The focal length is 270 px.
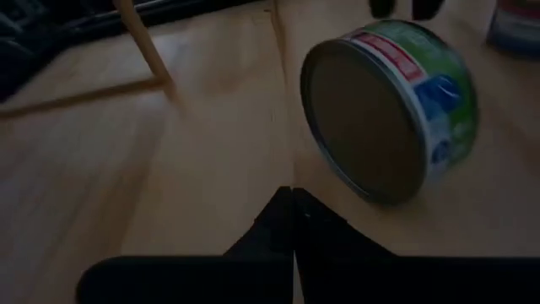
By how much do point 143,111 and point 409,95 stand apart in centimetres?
24.9

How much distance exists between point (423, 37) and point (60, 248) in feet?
0.760

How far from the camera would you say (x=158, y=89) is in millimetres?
299

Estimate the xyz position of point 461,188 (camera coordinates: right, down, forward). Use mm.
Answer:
(102, 18, 145)

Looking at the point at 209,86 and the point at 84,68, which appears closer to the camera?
the point at 209,86

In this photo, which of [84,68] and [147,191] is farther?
[84,68]

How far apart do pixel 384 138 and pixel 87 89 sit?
0.358 meters

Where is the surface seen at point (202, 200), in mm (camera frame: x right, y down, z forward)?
(-45, 30, 177)

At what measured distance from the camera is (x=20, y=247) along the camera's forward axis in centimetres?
18.0

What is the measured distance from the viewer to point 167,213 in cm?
17.5

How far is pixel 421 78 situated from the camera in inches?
3.90

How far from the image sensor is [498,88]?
193 millimetres

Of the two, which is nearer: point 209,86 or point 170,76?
point 209,86

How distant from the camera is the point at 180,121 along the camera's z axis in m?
0.247

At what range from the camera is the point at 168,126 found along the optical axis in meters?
0.244

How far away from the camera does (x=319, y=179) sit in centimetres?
16.9

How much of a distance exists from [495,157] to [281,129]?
0.134 meters
